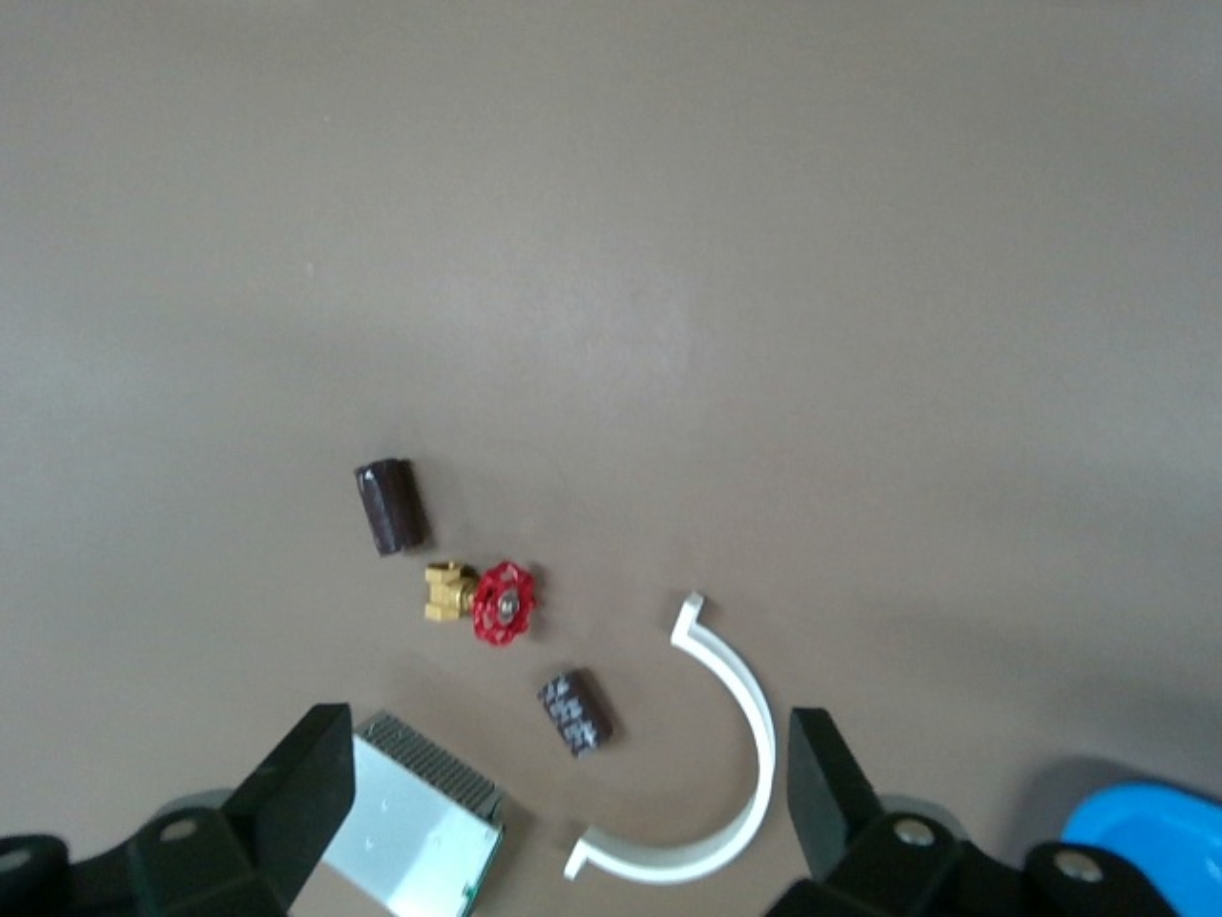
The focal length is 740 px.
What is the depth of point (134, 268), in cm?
55.7
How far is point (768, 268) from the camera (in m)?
0.418
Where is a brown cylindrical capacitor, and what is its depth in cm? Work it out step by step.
Pixel: (384, 482)
Edges: (380, 460), (405, 548)
Size in pixels = √((405 − 380)² + (548 − 460)²) = 91 px
Real size ≈ 6.0 cm
Depth = focal length × real size ÷ size in pixels = 740 × 6.0 ÷ 91 = 48.8 cm
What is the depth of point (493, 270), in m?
0.468
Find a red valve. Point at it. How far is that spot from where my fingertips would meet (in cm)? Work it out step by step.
Where the fingertips would meet: at (570, 746), depth ≈ 16.4 cm
Red valve: at (503, 602), depth ≈ 44.6 cm
Forward = object depth − fingertip depth = 44.6 − 16.4 = 28.2 cm
Right of the fingertips ≈ -5.8 cm
Down from the fingertips ≈ 2.0 cm
Distance = √(forward² + right² + down²) = √(28.2² + (-5.8)² + 2.0²) = 28.9 cm
